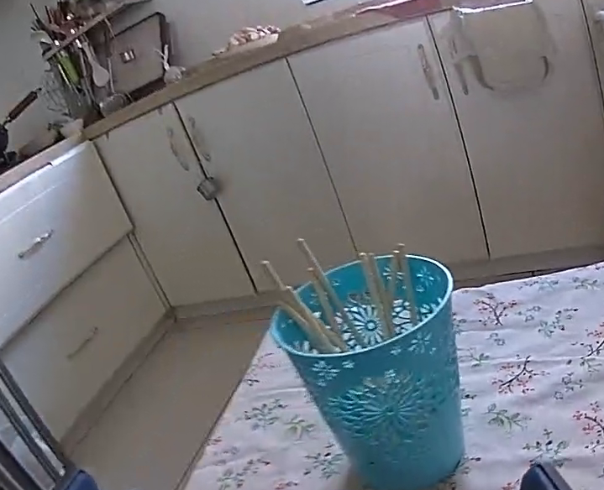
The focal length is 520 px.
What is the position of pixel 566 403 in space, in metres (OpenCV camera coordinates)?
(0.231, 0.131, 0.392)

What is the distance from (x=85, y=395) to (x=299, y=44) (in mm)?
1144

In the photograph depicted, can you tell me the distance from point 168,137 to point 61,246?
0.443 m

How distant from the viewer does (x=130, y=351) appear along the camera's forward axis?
63.41 inches

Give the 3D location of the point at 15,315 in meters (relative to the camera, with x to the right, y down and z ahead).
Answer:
(-0.750, 0.160, 1.197)

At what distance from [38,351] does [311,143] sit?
92.4cm

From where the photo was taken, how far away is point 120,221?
1.628 m

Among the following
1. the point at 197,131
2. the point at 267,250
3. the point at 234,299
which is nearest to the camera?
the point at 197,131

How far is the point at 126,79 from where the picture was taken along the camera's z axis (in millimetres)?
1849

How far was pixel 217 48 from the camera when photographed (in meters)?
1.845

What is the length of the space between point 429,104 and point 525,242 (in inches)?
17.42

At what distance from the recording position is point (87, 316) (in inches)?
57.48

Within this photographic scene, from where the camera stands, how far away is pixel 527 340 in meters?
0.487

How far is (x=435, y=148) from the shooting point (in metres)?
1.255

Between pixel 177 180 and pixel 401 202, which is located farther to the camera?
pixel 177 180

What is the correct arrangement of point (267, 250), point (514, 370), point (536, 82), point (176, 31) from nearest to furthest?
point (514, 370) < point (536, 82) < point (267, 250) < point (176, 31)

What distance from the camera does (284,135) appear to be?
1375 millimetres

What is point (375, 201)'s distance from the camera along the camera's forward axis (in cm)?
138.2

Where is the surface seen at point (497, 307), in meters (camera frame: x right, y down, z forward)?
(0.222, 0.066, 0.556)

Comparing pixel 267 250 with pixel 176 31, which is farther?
pixel 176 31

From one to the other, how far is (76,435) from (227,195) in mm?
835

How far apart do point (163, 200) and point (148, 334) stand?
46.9 centimetres

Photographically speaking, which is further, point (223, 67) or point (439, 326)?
point (223, 67)
